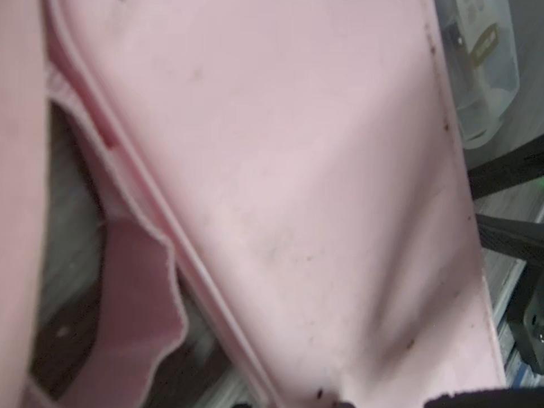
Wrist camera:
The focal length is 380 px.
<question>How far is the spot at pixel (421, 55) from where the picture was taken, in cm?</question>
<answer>roughly 10.2cm</answer>
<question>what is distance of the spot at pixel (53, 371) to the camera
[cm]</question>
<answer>roughly 8.3cm</answer>
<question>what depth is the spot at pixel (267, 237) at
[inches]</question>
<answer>roughly 3.2in</answer>
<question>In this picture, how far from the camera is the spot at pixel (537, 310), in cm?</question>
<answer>roughly 21.8cm</answer>
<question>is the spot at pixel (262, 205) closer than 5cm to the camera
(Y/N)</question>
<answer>N</answer>
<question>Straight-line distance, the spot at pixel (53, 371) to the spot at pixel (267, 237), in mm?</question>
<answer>roughly 54mm</answer>
